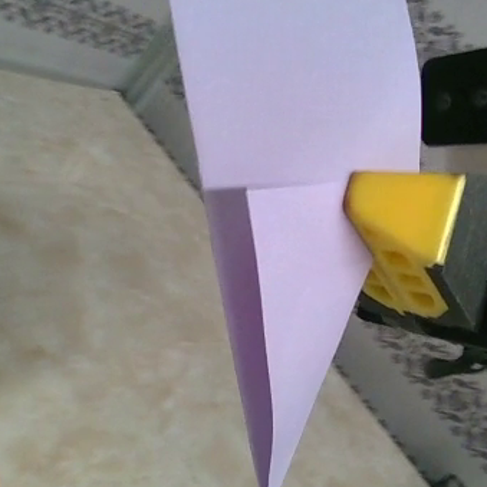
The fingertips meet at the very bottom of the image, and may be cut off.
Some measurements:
offset from gripper axis to the paper at (293, 33) (inches; positive means right and down) = [+0.5, -2.3]
remaining fingertip advance to the paper at (293, 33) (inches) = 4.7
